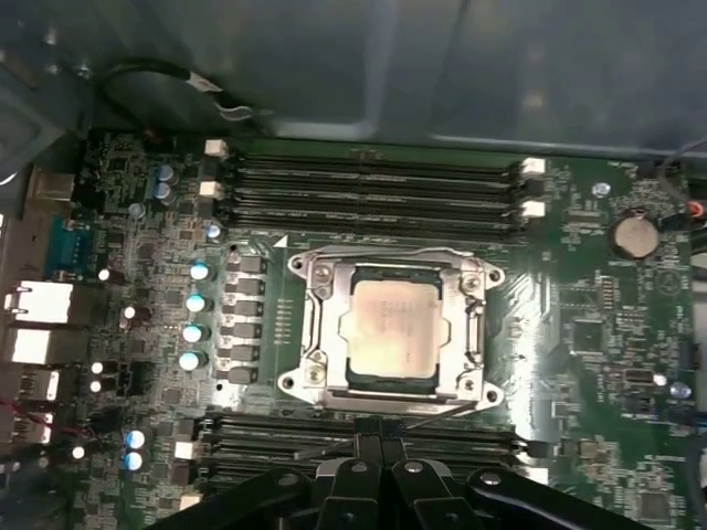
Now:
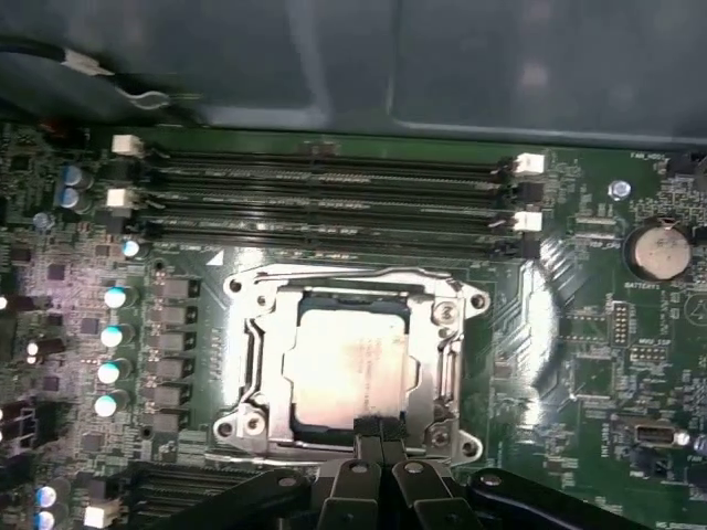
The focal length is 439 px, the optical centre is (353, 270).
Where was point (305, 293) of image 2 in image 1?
[356, 268]
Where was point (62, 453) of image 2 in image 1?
[145, 405]
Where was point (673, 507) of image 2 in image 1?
[657, 442]
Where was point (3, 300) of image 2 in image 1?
[106, 272]
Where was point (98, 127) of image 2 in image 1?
[186, 135]
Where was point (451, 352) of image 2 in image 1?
[476, 315]
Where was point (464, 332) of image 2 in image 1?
[485, 299]
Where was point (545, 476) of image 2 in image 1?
[554, 419]
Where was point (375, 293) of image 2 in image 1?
[413, 267]
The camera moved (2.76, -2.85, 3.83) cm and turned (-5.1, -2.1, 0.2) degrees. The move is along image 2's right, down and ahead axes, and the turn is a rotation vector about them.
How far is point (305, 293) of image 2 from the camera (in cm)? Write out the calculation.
Same point in image 1: (356, 268)
Lens distortion: small
Corrected for the turn = (356, 268) rotated by (5.1, 2.1, -0.2) degrees = (372, 229)
Parallax in x = 372 − 305 = 67 px
Pixels from centre = 372 − 353 = 19 px
Depth = (focal length × move right − pixels from centre × move ahead) / parallax = (439 × 2.76 − 19 × 3.83) / 67 = (1211.64 − 72.77) / 67 = 1138.87 / 67 = 17.0 cm
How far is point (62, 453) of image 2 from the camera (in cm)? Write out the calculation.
Same point in image 1: (145, 405)
Lens distortion: small
Corrected for the turn = (145, 405) rotated by (5.1, 2.1, -0.2) degrees = (169, 362)
Parallax in x = 169 − 62 = 107 px
Pixels from centre = 169 − 353 = -184 px
Depth = (focal length × move right − pixels from centre × move ahead) / parallax = (439 × 2.76 − (-184) × 3.83) / 107 = (1211.64 − (-704.72)) / 107 = 1916.36 / 107 = 17.9 cm
